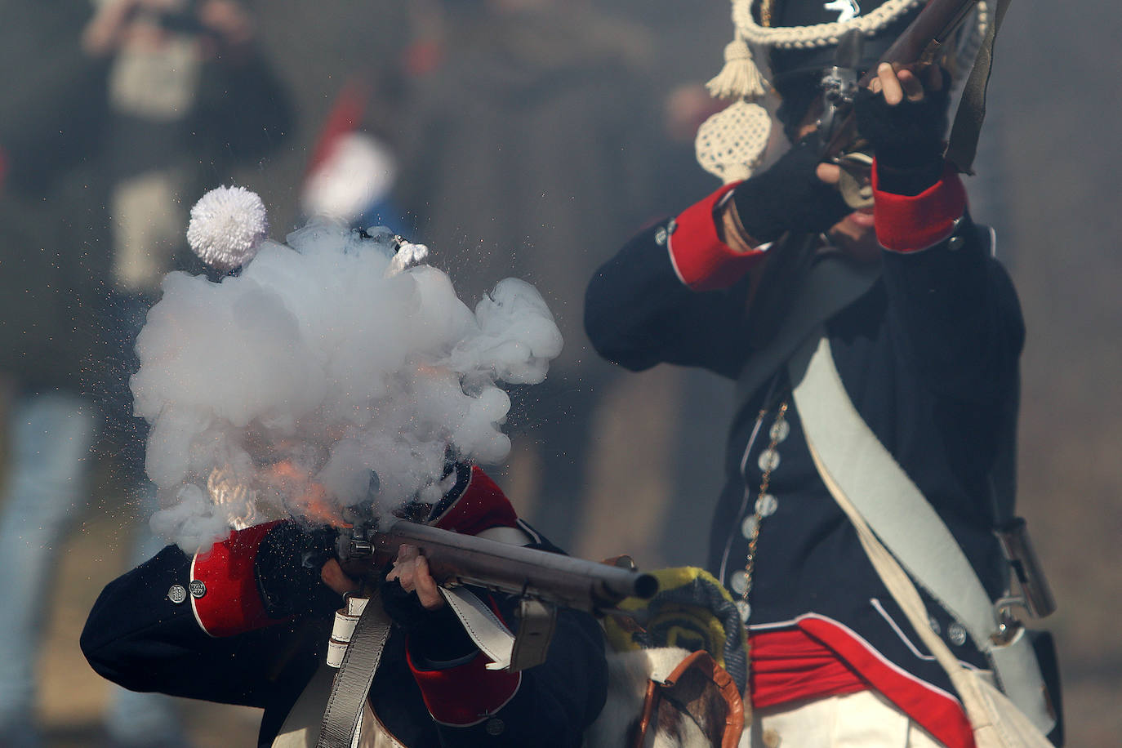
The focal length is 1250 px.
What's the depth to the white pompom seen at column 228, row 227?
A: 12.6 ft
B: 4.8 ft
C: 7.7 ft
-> B
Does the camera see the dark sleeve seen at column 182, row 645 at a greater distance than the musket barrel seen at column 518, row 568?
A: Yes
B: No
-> A
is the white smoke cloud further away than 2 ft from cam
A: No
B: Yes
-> B
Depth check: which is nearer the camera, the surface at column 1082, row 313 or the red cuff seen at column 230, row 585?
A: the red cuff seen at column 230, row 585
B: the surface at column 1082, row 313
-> A
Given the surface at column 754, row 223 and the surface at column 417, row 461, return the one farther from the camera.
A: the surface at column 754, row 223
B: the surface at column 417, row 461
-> A
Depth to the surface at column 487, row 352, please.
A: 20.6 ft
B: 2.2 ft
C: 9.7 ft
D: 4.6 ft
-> D
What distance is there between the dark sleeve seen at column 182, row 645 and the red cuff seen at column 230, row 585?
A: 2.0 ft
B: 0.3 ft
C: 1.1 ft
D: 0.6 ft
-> B
